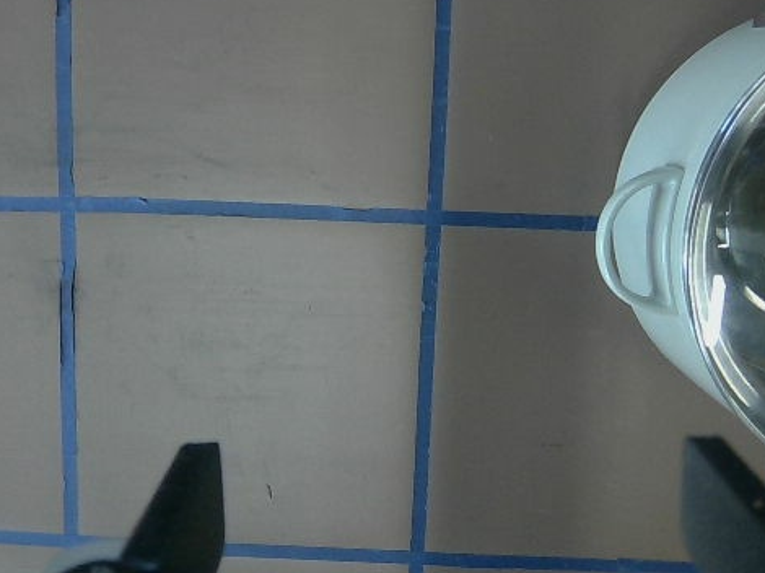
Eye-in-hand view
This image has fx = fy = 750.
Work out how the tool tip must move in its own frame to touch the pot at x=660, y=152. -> Right 13.2 centimetres, then up 5.0 centimetres, then forward 24.5 centimetres.
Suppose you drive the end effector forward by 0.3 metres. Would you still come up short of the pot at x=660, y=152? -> No.
